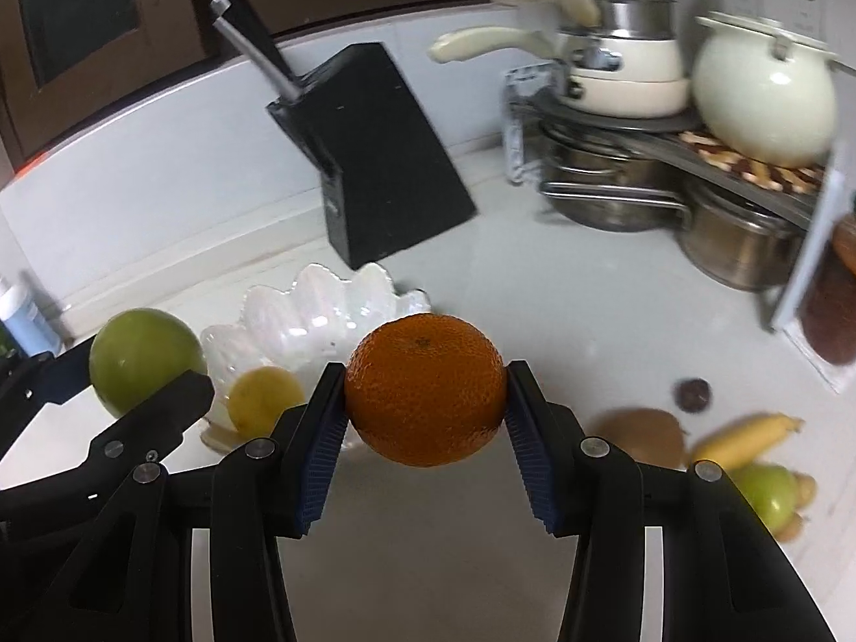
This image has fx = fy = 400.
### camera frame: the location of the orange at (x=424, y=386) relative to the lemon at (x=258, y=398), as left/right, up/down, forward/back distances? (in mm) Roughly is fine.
112 to the right, then 59 up, then 146 back

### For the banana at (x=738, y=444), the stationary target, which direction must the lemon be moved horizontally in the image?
right

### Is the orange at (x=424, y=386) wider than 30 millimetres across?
yes

